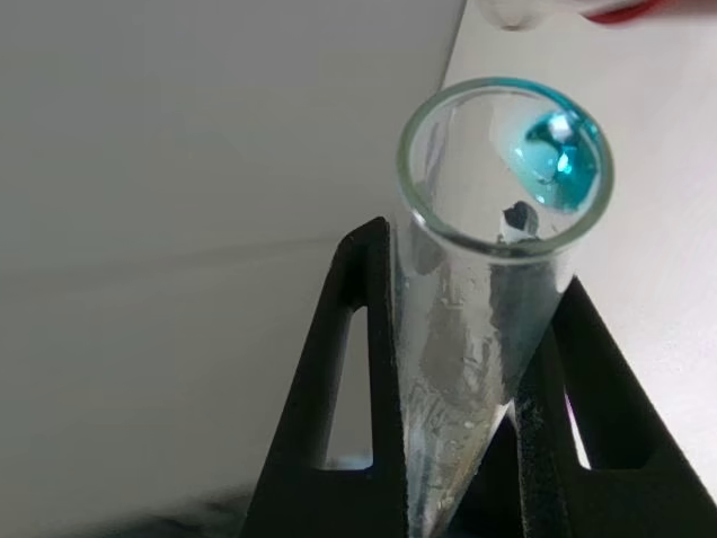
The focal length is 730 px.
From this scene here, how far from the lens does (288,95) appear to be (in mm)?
506

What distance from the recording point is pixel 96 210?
52.3 cm

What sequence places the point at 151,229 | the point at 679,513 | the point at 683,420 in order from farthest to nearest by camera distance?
1. the point at 151,229
2. the point at 683,420
3. the point at 679,513

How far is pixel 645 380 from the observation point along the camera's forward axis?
38.6 centimetres

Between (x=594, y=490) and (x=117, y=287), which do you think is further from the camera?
(x=117, y=287)

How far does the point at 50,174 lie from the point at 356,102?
0.708 feet

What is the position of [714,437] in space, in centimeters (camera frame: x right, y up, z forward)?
(17.4, -8.2, 34.7)

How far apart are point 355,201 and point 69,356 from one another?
0.912ft

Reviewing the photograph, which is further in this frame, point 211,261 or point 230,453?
point 230,453

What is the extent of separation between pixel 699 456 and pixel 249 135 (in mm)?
351

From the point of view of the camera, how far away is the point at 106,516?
0.855 meters

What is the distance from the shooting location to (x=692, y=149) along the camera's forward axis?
1.091 ft

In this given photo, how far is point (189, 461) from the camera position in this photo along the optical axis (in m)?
0.833

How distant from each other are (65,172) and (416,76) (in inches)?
9.96

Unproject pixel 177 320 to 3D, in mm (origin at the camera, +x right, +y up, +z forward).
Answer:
(-158, -46, 646)

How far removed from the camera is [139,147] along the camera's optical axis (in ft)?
1.624

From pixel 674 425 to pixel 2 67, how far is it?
42.1 cm

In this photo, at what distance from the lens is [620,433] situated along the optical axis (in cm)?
8.6

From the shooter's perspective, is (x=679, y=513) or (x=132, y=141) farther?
(x=132, y=141)

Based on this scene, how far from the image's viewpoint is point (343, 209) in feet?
2.007

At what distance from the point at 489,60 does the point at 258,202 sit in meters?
0.207

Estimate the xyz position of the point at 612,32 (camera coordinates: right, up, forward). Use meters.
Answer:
(0.131, 0.122, 0.370)

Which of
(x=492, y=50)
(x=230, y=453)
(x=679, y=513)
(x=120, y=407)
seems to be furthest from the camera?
(x=230, y=453)
